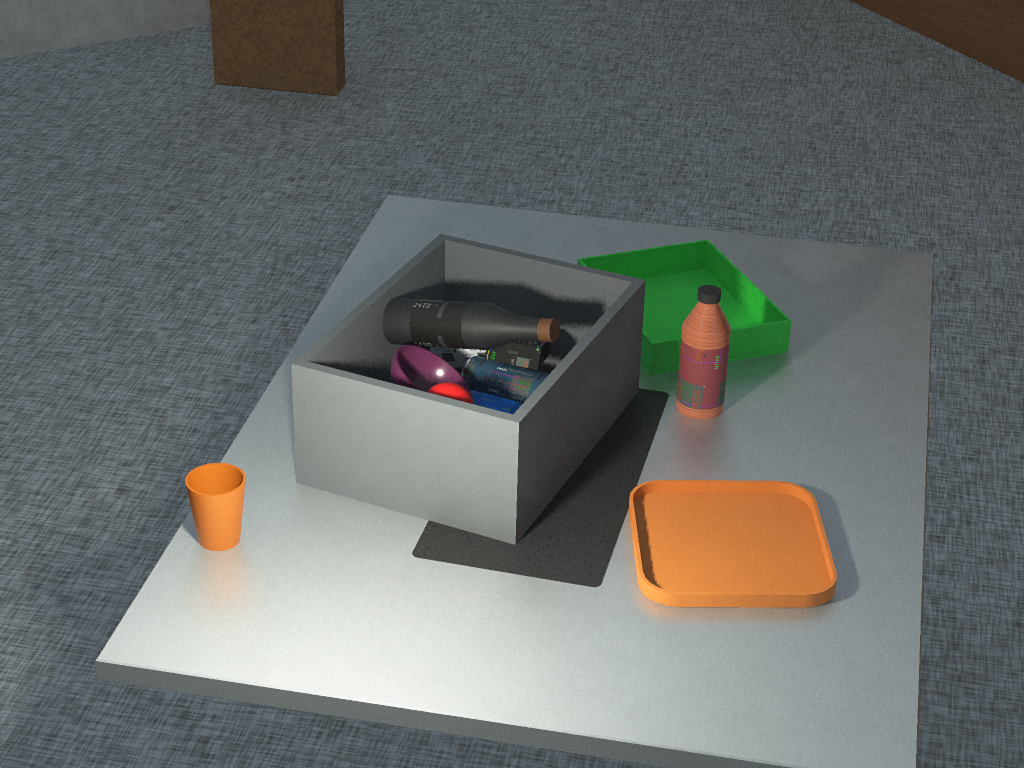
- the bottle located at x=704, y=357 distance to camera: 2.5 m.
- point x=822, y=555 distance to camera: 2.3 m.
- point x=873, y=125 distance to camera: 5.2 m.
